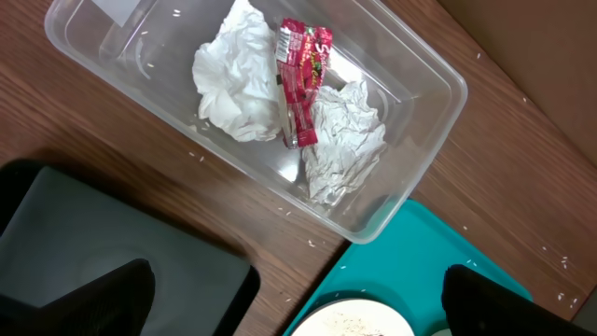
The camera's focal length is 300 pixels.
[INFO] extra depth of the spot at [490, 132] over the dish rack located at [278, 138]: no dish rack visible
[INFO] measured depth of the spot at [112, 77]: 232 mm
